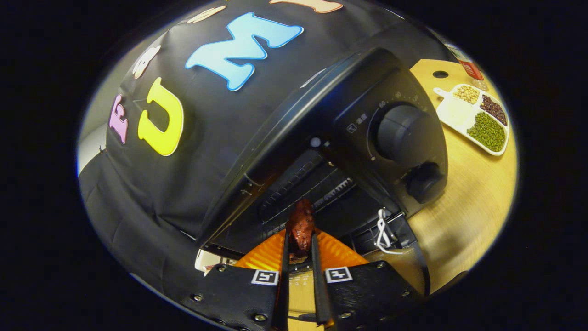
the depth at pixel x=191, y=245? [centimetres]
About 63.2 cm.

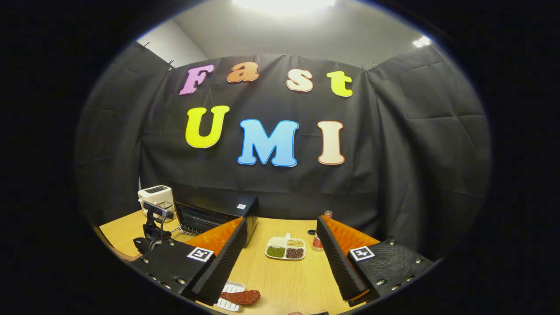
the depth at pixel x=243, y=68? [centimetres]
About 79.7 cm.

